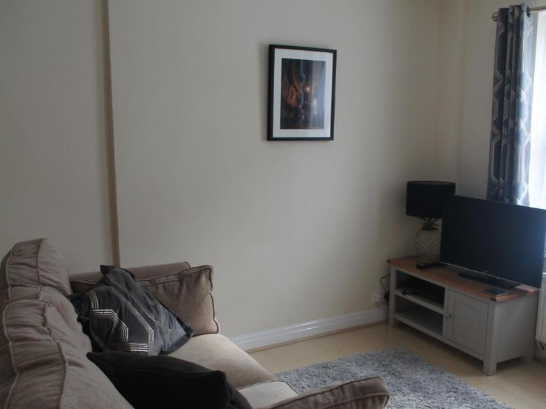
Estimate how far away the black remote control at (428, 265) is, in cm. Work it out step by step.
Opposite edges: (416, 267), (443, 263)
Real span parallel to the image plane ≈ 19.0 cm
Span in pixels = √((443 − 416)² + (267 − 263)²) = 27 px
Focal length ≈ 590 px
Distance = focal length × real span ÷ span in pixels = 590 × 19.0 ÷ 27 = 415.2 cm
